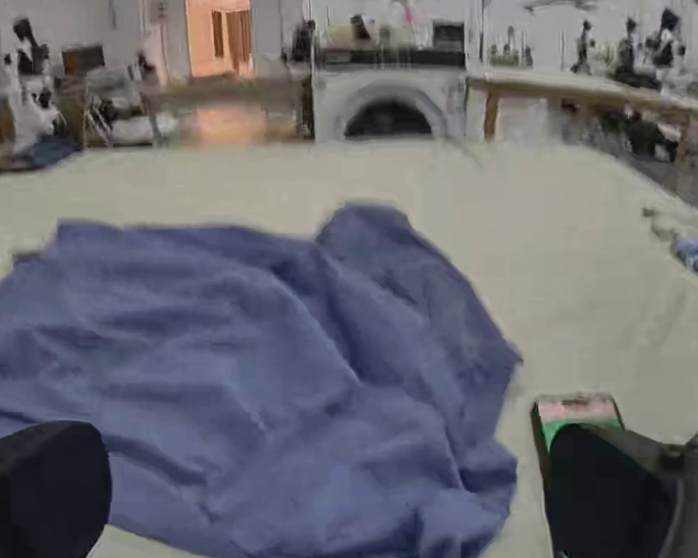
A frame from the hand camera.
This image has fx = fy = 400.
the spot at (x=259, y=528) z-depth	0.230 metres
the spot at (x=621, y=275) depth value	0.499 metres
d(the spot at (x=115, y=355), the spot at (x=537, y=177))	0.960 metres
the spot at (x=115, y=355) distance from lens	0.349 metres
